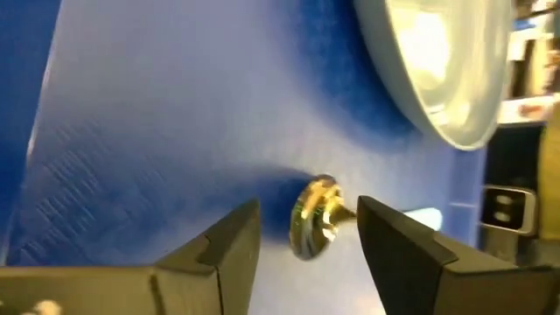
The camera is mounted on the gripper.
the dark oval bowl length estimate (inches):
1.5
